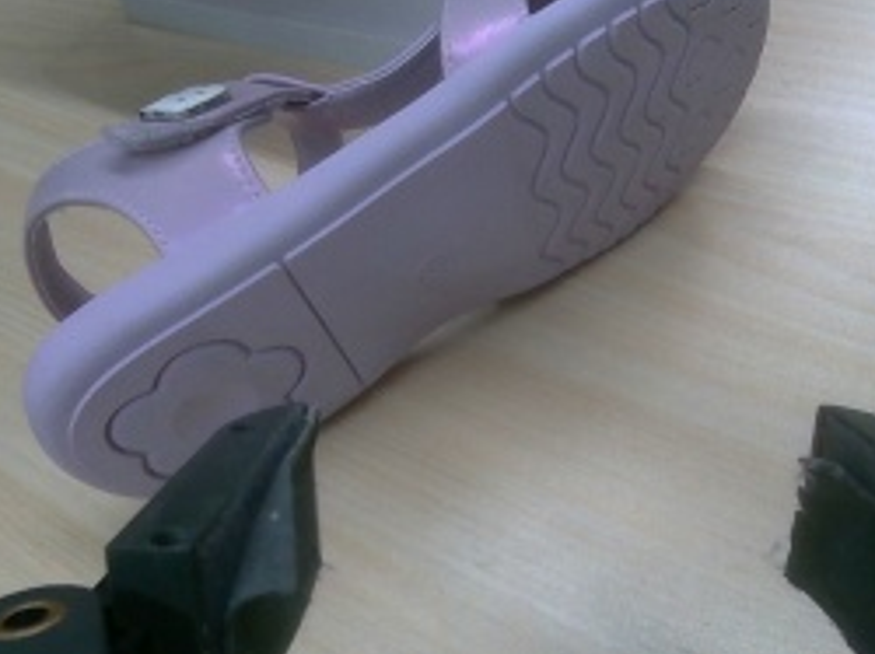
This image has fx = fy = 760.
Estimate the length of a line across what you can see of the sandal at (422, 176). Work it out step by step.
Physical size ≈ 16.4 cm
Endpoints: (39, 347), (765, 24)
Size in the image = sqrt((765 - 39)^2 + (347 - 24)^2) = 795 px
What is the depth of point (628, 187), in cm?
17.5
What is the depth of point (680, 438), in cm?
15.9
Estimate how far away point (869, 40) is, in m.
0.237
